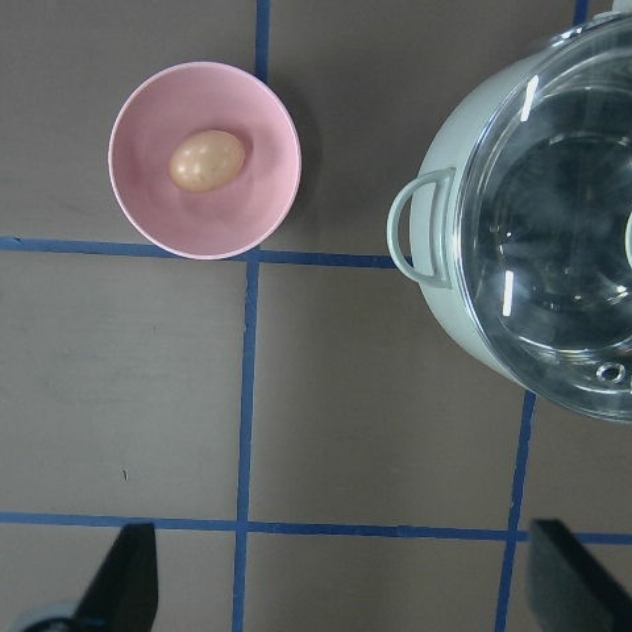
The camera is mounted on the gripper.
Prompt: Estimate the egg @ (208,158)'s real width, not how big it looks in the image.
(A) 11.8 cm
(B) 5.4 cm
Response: (B)

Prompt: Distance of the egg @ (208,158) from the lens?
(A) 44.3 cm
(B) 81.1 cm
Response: (A)

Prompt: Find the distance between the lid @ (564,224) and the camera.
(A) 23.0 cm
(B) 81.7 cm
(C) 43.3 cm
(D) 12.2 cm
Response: (C)

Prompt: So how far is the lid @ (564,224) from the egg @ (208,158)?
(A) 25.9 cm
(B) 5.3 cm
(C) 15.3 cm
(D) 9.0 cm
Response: (A)

